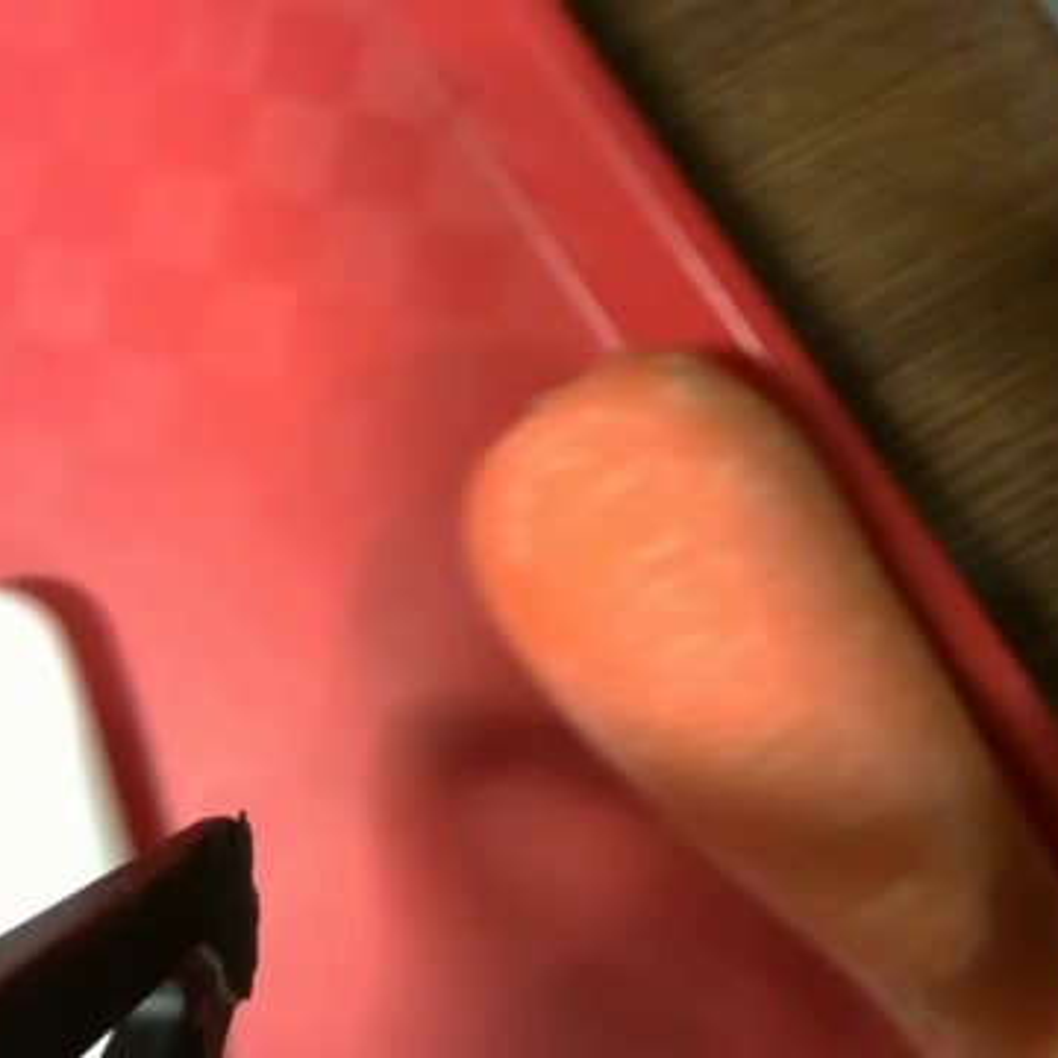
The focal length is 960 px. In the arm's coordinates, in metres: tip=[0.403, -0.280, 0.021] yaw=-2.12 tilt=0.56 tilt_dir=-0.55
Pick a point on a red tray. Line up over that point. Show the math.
Red tray: at (186, 251)
Going straight down, the gripper lands at: (665, 819)
Offset right in the image ≈ -0.063 m
Offset up in the image ≈ 0.073 m
Image right, in the arm's axes = (cos(yaw), sin(yaw)) = (cos(-2.12), sin(-2.12)) = (-0.522, -0.853)
Image up, in the arm's axes = (-sin(yaw), cos(yaw)) = (0.853, -0.522)
Move = offset right × image right + offset up × image up = -0.063 × (-0.522, -0.853) + 0.073 × (0.853, -0.522) = (0.095, 0.016) m
Goal = tip + move = (0.403, -0.280) + (0.095, 0.016) = (0.498, -0.264) m
Distance to move = √(0.095² + 0.016²) = 0.096 m
Lined up to begin with (within 0.02 m)? 0.096 ≥ 0.02, so no
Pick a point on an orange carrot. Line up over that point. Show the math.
Orange carrot: at (695, 603)
Going straight down, the gripper lands at: (665, 819)
Offset right in the image ≈ 0.003 m
Offset up in the image ≈ 0.026 m
Image right, in the arm's axes = (cos(yaw), sin(yaw)) = (cos(-2.12), sin(-2.12)) = (-0.522, -0.853)
Image up, in the arm's axes = (-sin(yaw), cos(yaw)) = (0.853, -0.522)
Move = offset right × image right + offset up × image up = 0.003 × (-0.522, -0.853) + 0.026 × (0.853, -0.522) = (0.021, -0.016) m
Goal = tip + move = (0.403, -0.280) + (0.021, -0.016) = (0.424, -0.296) m
Distance to move = √(0.021² + (-0.016)²) = 0.026 m
Lined up to begin with (within 0.02 m)? 0.026 ≥ 0.02, so no
